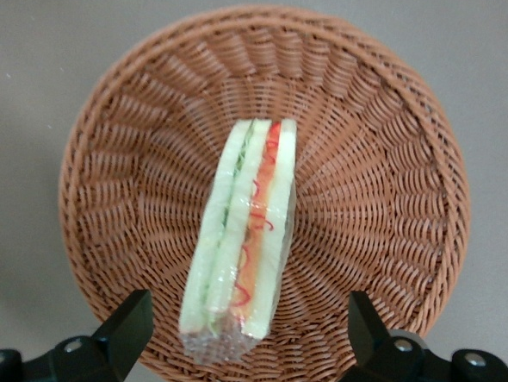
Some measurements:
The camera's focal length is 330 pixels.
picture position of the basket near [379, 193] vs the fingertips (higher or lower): Higher.
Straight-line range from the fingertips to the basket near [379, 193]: 0.150 m.
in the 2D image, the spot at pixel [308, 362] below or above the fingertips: Below.
